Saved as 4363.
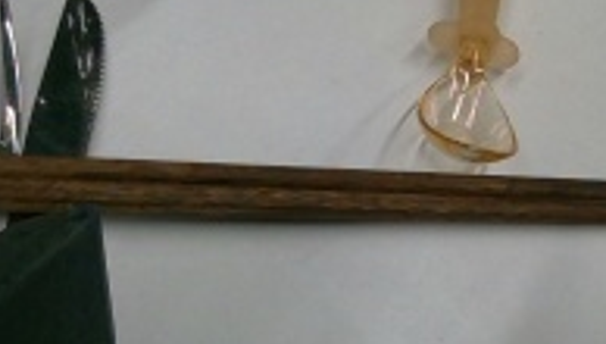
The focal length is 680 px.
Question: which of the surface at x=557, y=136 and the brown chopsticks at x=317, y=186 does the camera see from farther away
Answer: For the surface at x=557, y=136 versus the brown chopsticks at x=317, y=186, the deeper object is the surface at x=557, y=136.

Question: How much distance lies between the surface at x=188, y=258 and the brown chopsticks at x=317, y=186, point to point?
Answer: As the crow flies, the surface at x=188, y=258 to the brown chopsticks at x=317, y=186 is 3.3 cm.

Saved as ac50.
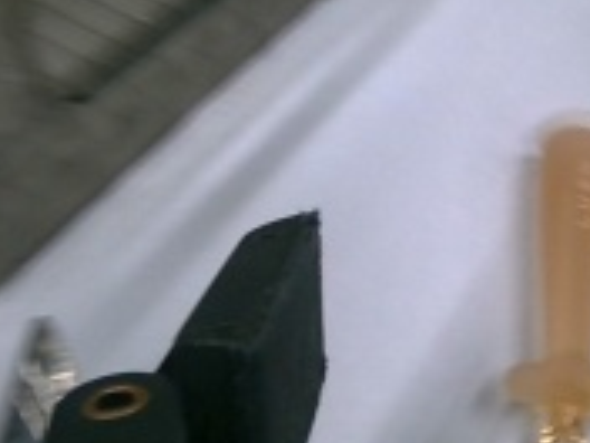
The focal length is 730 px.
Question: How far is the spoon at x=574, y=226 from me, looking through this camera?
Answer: The estimated depth of the spoon at x=574, y=226 from the camera is 16.9 cm.

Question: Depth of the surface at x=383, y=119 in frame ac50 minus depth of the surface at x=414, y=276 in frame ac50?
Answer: The extra depth of the surface at x=383, y=119 in frame ac50 over the surface at x=414, y=276 in frame ac50 is 3.1 cm.

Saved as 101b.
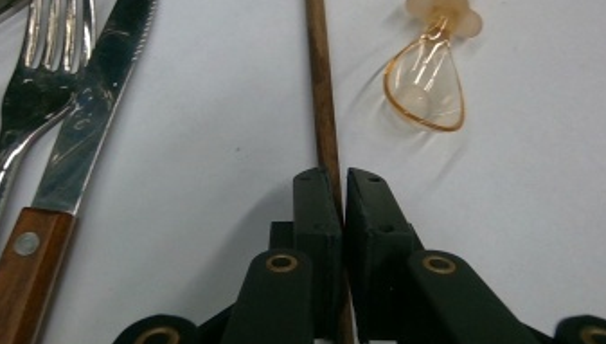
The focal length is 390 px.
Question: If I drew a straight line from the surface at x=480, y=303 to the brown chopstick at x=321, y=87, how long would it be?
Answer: The real-world distance between the surface at x=480, y=303 and the brown chopstick at x=321, y=87 is approximately 8.7 cm.

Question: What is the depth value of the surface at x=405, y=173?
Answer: From the lens, the surface at x=405, y=173 is about 12.1 cm away.

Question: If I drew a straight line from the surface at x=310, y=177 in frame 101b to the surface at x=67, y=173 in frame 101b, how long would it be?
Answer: Measured in 3D, the distance from the surface at x=310, y=177 in frame 101b to the surface at x=67, y=173 in frame 101b is 7.1 cm.

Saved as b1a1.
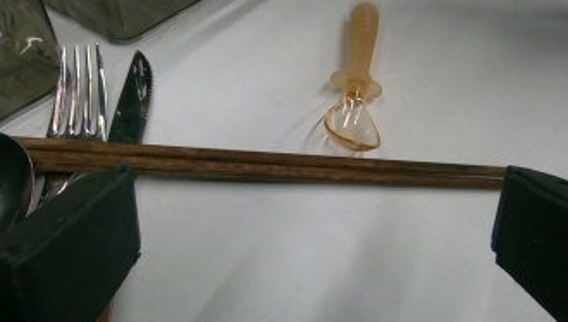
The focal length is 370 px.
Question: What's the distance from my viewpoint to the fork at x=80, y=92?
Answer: The distance from the camera to the fork at x=80, y=92 is 17.6 cm.

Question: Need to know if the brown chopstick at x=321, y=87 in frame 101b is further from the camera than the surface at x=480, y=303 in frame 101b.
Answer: Yes.

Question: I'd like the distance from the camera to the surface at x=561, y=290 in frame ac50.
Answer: The camera sees the surface at x=561, y=290 in frame ac50 at a depth of 16.0 cm.

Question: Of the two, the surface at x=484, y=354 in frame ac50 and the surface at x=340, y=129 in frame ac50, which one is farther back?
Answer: Depth comparison of the surface at x=484, y=354 in frame ac50 and the surface at x=340, y=129 in frame ac50: the farther is the surface at x=340, y=129 in frame ac50.

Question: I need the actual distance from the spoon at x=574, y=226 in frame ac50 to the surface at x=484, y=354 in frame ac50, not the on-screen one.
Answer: Between the spoon at x=574, y=226 in frame ac50 and the surface at x=484, y=354 in frame ac50, the distance is 3.9 cm.

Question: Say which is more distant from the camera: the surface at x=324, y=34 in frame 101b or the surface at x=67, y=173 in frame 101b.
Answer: Of the pair the surface at x=324, y=34 in frame 101b and the surface at x=67, y=173 in frame 101b, the one farther out is the surface at x=324, y=34 in frame 101b.

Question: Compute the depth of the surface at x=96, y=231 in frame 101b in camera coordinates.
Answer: In camera coordinates, the surface at x=96, y=231 in frame 101b has a depth of 10.9 cm.

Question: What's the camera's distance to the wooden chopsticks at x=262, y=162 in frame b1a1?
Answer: Along the camera's viewing axis, the wooden chopsticks at x=262, y=162 in frame b1a1 is 15.7 cm out.

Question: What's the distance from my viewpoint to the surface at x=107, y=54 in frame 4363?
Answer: Relative to the camera, the surface at x=107, y=54 in frame 4363 sits at a depth of 19.4 cm.

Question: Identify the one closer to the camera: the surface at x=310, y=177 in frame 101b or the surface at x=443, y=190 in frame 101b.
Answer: Of the surface at x=310, y=177 in frame 101b and the surface at x=443, y=190 in frame 101b, the shallower in depth is the surface at x=310, y=177 in frame 101b.

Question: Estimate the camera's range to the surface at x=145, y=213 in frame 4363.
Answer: The distance between the camera and the surface at x=145, y=213 in frame 4363 comes out to 16.0 cm.

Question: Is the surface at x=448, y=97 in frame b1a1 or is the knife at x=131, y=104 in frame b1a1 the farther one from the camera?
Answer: Of the surface at x=448, y=97 in frame b1a1 and the knife at x=131, y=104 in frame b1a1, the camera is farther from the surface at x=448, y=97 in frame b1a1.

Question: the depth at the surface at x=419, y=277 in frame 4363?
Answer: The surface at x=419, y=277 in frame 4363 sits 15.4 cm from the camera.

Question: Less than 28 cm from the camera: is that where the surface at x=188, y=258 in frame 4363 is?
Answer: Yes.

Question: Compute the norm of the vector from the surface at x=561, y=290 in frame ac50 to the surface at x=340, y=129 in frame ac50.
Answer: The straight-line distance between the surface at x=561, y=290 in frame ac50 and the surface at x=340, y=129 in frame ac50 is 7.7 cm.

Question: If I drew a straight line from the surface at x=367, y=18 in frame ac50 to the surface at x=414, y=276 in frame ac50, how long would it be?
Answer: Taking depth into account, the surface at x=367, y=18 in frame ac50 and the surface at x=414, y=276 in frame ac50 are 9.6 cm apart.

